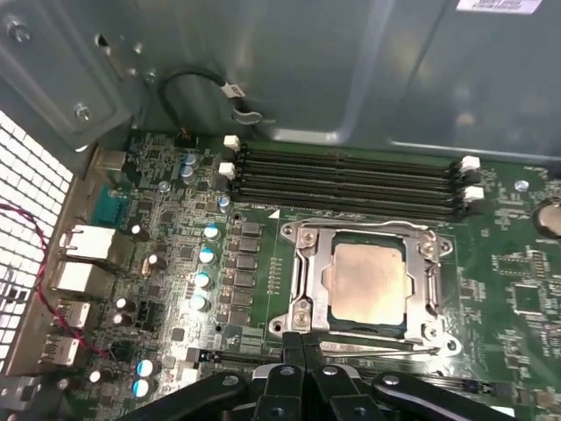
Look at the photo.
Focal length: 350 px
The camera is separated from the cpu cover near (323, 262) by 19.7cm.
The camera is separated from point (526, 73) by 16.2cm.
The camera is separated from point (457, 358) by 18.3cm.
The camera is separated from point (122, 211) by 21.4cm.
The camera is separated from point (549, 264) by 20.2cm.
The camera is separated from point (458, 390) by 17.4cm.
